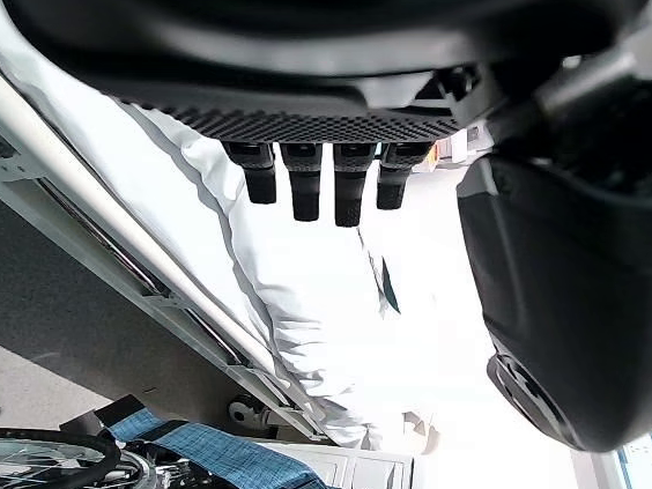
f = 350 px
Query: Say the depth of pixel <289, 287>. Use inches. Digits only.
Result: 19.3
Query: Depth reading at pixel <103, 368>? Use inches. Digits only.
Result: 31.9
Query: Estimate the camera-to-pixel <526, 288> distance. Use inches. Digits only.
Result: 2.5
